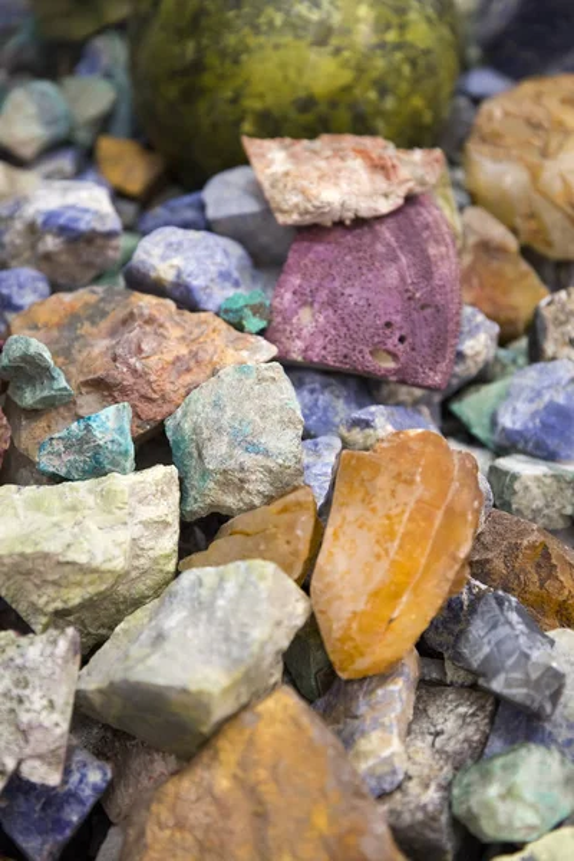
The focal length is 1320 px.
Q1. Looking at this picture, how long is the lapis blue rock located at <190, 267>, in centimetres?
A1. about 3.6 cm

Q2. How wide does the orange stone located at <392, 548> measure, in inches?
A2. about 1.3 in

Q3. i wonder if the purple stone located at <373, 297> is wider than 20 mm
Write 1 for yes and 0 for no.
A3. 1

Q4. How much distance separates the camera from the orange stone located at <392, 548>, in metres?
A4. about 0.307 m

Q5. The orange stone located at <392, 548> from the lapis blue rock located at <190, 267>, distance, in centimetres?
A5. about 11.9 cm

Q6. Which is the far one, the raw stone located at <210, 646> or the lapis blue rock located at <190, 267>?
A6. the lapis blue rock

